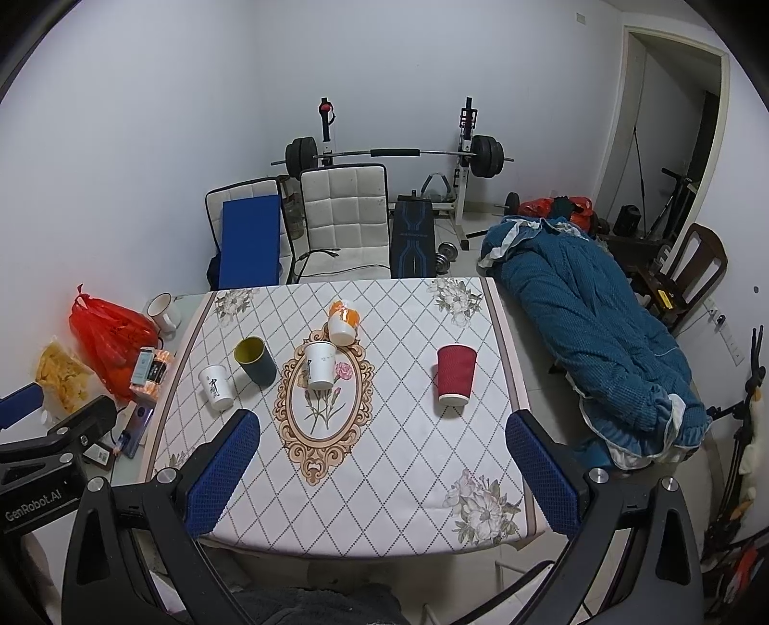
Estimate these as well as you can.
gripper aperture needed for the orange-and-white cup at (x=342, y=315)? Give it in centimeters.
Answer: 6.7 centimeters wide.
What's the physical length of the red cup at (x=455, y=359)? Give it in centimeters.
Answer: Somewhere around 12.1 centimeters.
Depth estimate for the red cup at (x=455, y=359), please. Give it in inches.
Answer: About 22.2 inches from the camera.
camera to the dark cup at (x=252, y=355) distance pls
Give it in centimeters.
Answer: It's about 58.4 centimeters away.
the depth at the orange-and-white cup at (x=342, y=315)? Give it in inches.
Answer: Estimated at 25.5 inches.
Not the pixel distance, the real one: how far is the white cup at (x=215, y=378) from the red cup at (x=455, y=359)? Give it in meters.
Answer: Best guess: 0.504 meters.
